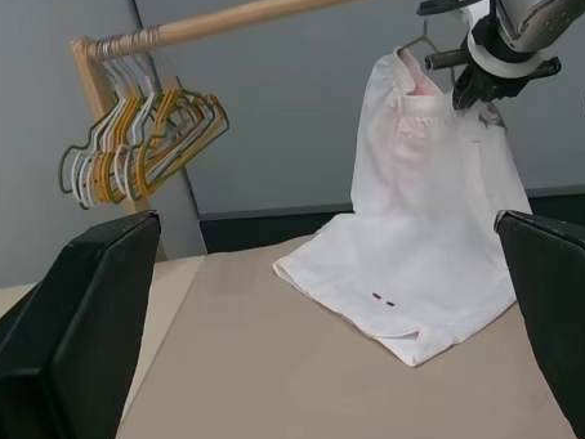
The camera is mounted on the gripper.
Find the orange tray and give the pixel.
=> not in this picture
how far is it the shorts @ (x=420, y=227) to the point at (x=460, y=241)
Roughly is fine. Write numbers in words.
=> six centimetres
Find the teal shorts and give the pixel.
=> can't see any teal shorts
